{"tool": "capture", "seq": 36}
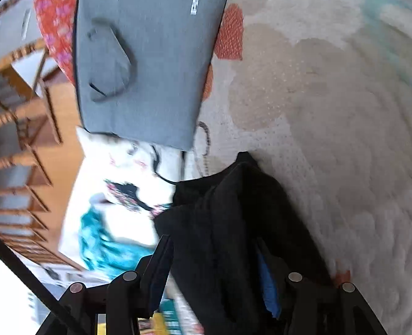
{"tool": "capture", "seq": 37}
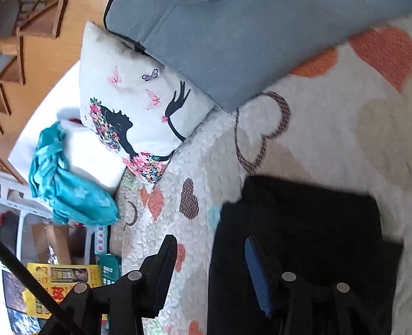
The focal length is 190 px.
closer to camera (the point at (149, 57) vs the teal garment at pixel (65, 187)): the point at (149, 57)
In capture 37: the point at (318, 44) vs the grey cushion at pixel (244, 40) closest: the point at (318, 44)
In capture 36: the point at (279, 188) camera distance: 139 millimetres
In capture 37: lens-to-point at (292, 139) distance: 194 millimetres
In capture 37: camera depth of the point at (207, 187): 324 millimetres
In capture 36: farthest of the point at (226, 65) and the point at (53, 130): the point at (53, 130)
